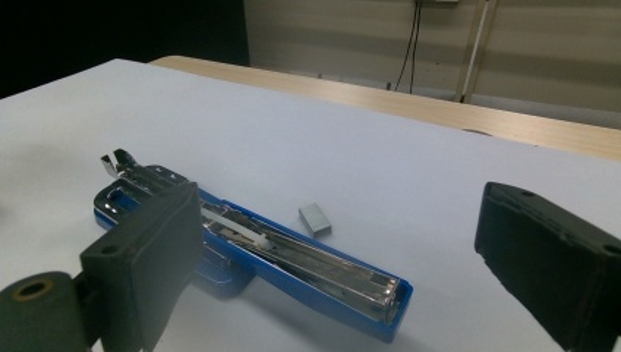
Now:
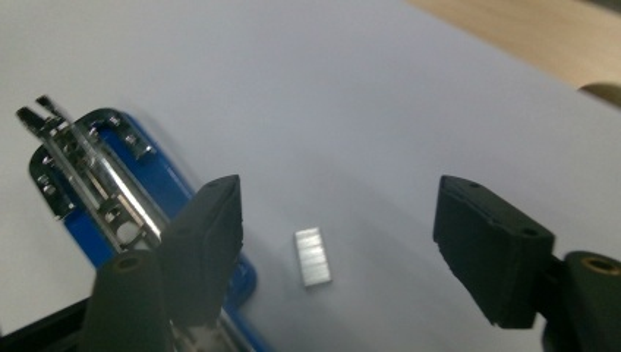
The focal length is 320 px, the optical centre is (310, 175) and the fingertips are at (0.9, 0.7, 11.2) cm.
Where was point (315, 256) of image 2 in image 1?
[318, 216]
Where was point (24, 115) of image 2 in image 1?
[106, 159]
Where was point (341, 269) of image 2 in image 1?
[341, 226]
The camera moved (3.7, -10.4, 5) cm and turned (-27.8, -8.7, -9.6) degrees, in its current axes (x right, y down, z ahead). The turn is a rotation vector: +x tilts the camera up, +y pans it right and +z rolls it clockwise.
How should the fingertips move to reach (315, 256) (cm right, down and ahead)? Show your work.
Same point in image 1: (318, 216)
Lens distortion: small
Corrected for the turn = (318, 216) rotated by (27.8, 8.7, 9.6) degrees = (376, 61)
Shift in y = 61 - 256 = -195 px
Pixels from centre = 61 - 175 = -114 px
Depth = (focal length * move down - pixels from centre * move ahead) / shift = (320 * (-10.4) - (-114) * 5) / (-195) = (-3328 - (-570)) / (-195) = -2758 / (-195) = 14.1 cm
Right of the camera = (x - centre x) * depth / focal length = (315 - 310) * 14.1 / 320 = 0.2 cm
Down from the camera = (y - centre y) * depth / focal length = (256 - 175) * 14.1 / 320 = 3.6 cm
From the fingertips = (right, down, depth) - fingertips = (0.2, 3.6, 14.1) - (0.9, 0.7, 11.2) = (-0.7, 2.9, 2.9) cm
Is that point where the fingertips would close? no
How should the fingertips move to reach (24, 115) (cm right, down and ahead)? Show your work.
Same point in image 1: (106, 159)
Lens distortion: small
Corrected for the turn = (106, 159) rotated by (27.8, 8.7, 9.6) degrees = (160, -41)
Shift in y = -41 - 115 = -156 px
Pixels from centre = -41 - 175 = -216 px
Depth = (focal length * move down - pixels from centre * move ahead) / shift = (320 * (-10.4) - (-216) * 5) / (-156) = (-3328 - (-1080)) / (-156) = -2248 / (-156) = 14.4 cm
Right of the camera = (x - centre x) * depth / focal length = (24 - 310) * 14.4 / 320 = -12.9 cm
Down from the camera = (y - centre y) * depth / focal length = (115 - 175) * 14.4 / 320 = -2.7 cm
From the fingertips = (right, down, depth) - fingertips = (-12.9, -2.7, 14.4) - (0.9, 0.7, 11.2) = (-13.8, -3.4, 3.2) cm
Is that point where the fingertips would close? no
